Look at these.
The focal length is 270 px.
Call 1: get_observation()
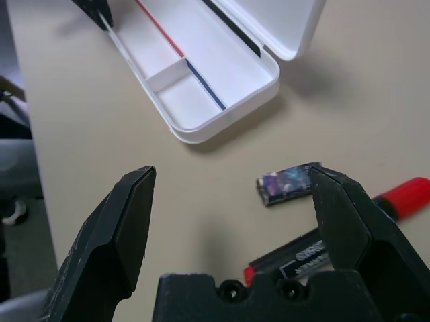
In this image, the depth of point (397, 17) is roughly 21.2 centimetres.
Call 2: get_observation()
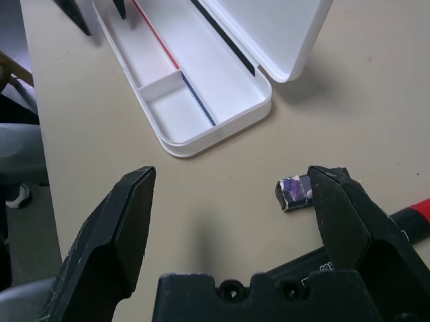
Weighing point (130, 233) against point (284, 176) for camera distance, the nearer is point (130, 233).
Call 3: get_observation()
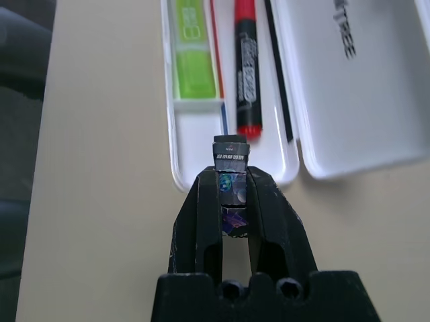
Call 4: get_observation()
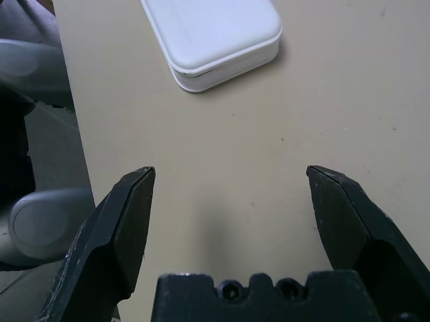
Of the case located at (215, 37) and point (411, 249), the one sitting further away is the case located at (215, 37).
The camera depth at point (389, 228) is 7.9 centimetres.
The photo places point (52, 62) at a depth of 40.2 centimetres.
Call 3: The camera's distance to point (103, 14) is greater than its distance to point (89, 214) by 3.4 centimetres.
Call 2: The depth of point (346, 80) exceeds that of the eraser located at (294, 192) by 4.7 centimetres.
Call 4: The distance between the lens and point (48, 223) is 31.8 centimetres.
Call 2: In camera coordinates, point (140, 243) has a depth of 9.8 centimetres.
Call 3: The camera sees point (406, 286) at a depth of 18.9 centimetres.
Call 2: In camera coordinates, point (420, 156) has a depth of 16.2 centimetres.
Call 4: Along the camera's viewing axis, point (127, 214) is 8.7 centimetres out.
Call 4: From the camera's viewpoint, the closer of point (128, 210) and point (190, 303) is point (190, 303).
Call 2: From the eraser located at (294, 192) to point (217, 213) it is 4.7 centimetres.
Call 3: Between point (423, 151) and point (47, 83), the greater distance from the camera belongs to point (47, 83).
